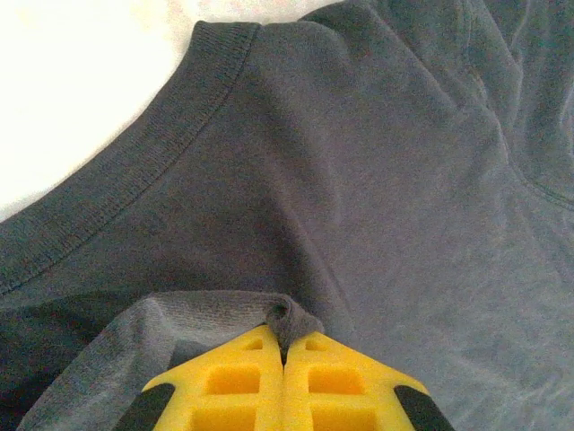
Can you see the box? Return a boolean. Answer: false
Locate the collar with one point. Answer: <134, 193>
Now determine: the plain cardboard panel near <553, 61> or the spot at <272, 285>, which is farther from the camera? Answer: not in frame
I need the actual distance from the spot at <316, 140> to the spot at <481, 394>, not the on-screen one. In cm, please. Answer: 26.5
